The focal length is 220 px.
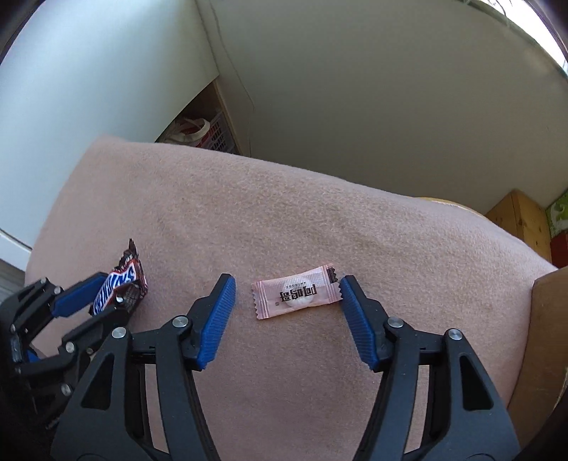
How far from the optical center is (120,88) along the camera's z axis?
250 mm

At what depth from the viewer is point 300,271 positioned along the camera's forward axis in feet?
0.388

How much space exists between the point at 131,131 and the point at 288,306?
428 millimetres

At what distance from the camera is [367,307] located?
0.086 metres

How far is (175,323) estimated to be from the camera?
7.3 cm

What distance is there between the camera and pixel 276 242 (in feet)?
0.420

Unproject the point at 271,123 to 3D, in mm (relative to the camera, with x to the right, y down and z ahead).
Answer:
(-38, -285, 577)

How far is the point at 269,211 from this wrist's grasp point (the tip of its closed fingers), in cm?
4.7

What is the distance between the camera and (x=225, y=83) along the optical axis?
1.597 ft

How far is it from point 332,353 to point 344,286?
0.123 ft

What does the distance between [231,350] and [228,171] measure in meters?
0.122

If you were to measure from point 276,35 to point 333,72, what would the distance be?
144 millimetres

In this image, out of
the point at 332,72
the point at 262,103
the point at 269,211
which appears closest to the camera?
the point at 269,211

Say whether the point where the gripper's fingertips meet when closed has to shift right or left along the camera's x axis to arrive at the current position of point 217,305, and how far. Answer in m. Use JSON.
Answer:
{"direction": "left", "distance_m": 0.031}

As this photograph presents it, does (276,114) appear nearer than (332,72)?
No

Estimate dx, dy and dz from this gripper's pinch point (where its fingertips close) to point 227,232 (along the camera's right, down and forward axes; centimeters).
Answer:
(-3.8, -3.1, 0.6)

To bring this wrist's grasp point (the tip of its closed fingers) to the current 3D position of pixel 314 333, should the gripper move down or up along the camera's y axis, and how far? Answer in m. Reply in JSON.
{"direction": "down", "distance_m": 0.022}

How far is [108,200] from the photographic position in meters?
0.168

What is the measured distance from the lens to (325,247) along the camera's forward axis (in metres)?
0.123

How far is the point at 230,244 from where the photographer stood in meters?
0.132

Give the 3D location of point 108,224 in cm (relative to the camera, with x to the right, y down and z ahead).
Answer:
(-16.4, 0.0, 15.5)

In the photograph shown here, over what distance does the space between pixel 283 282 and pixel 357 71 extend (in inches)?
17.33

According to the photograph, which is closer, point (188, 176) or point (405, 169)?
point (188, 176)

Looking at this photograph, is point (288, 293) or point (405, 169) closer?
point (288, 293)

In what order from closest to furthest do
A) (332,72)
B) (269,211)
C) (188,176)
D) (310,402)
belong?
(310,402) < (269,211) < (188,176) < (332,72)

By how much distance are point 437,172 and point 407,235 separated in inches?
20.82

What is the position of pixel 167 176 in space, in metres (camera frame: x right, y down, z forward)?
(-0.099, -0.040, 0.164)
